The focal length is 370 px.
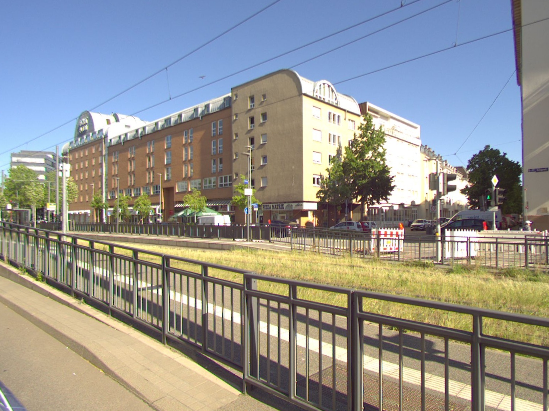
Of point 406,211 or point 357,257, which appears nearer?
point 357,257

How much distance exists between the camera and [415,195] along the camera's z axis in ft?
225

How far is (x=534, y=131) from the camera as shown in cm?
2024

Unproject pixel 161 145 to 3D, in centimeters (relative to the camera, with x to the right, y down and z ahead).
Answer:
(-2017, -1050, 6700)

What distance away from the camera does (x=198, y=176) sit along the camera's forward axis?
193ft

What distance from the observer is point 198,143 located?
5910 cm

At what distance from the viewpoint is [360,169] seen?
41448mm

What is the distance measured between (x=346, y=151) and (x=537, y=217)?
23.9 meters

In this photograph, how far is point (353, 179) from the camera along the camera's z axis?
1778 inches

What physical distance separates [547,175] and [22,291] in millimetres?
23768

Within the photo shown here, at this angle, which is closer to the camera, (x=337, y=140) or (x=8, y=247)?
(x=8, y=247)

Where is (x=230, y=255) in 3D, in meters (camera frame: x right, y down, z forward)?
(-1.79, 2.04, 15.29)

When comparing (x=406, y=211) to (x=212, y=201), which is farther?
(x=406, y=211)

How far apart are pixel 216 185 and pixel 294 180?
16.1 m

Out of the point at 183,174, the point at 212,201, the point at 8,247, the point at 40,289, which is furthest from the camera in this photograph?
the point at 183,174

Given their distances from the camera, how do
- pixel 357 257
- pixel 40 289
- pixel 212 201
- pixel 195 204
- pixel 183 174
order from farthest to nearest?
pixel 183 174 > pixel 212 201 > pixel 195 204 > pixel 357 257 > pixel 40 289

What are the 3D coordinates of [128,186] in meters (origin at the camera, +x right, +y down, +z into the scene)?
(-29.67, -3.84, 76.18)

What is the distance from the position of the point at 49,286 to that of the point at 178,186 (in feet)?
193

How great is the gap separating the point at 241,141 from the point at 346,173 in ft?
50.9

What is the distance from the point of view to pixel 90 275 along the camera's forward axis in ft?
25.7

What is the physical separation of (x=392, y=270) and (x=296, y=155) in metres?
34.2

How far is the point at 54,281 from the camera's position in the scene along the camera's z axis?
21.8ft

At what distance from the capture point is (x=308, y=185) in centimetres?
4344
